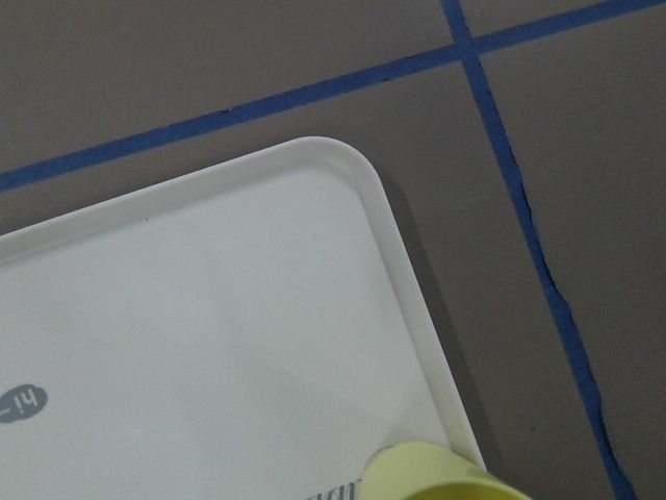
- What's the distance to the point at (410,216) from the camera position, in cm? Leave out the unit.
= 25.1
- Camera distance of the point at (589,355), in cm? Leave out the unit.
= 24.5
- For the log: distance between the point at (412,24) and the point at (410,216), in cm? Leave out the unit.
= 10.6
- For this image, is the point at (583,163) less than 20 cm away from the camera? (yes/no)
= No.
